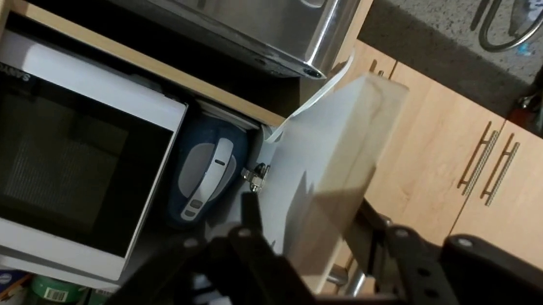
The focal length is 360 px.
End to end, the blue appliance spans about 8.2 in.
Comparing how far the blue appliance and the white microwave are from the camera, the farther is the blue appliance.
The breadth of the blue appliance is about 3.8 in.
